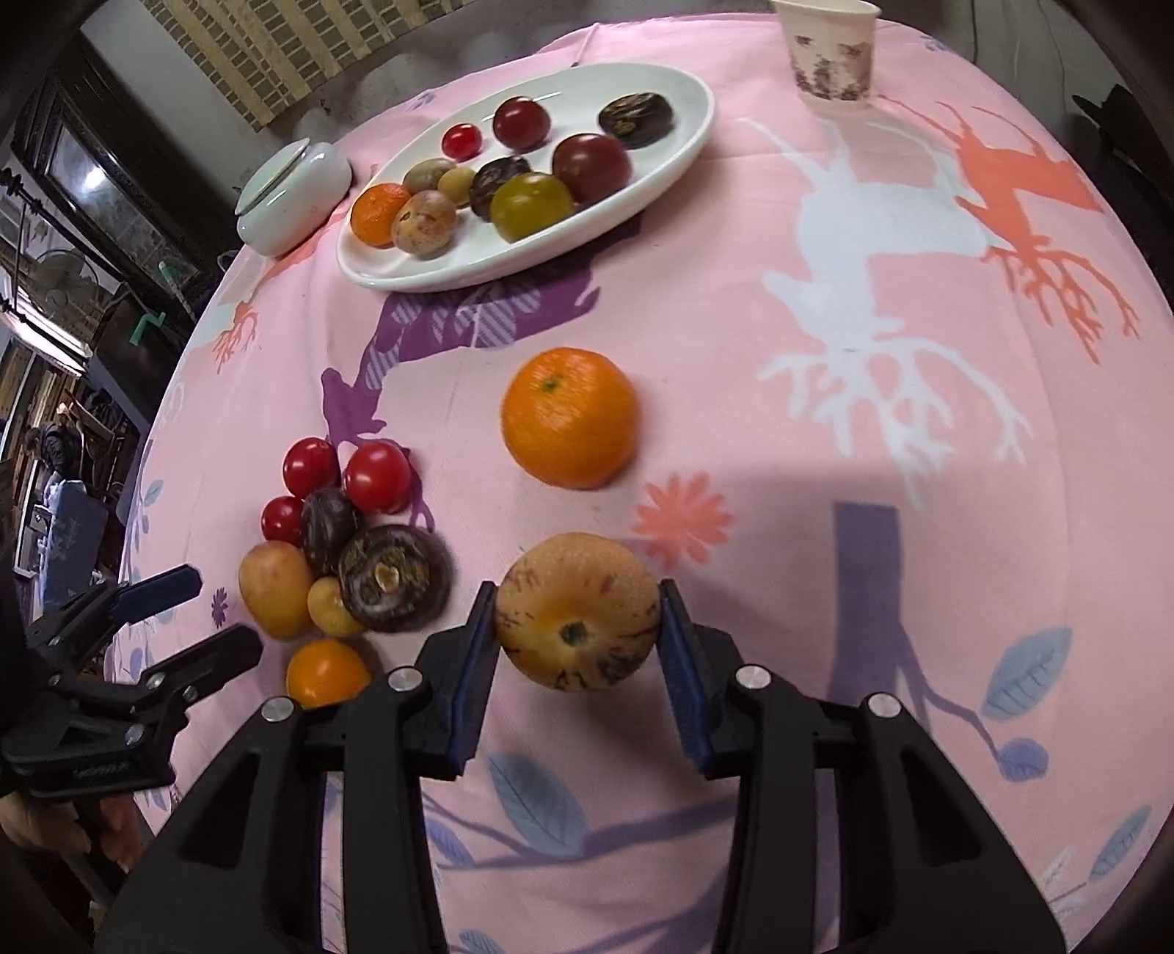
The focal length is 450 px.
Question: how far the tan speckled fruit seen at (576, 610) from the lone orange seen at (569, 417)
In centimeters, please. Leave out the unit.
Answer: 5.9

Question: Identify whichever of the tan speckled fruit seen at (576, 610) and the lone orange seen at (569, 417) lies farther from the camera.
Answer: lone orange

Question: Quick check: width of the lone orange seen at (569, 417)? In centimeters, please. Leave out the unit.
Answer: 4.6

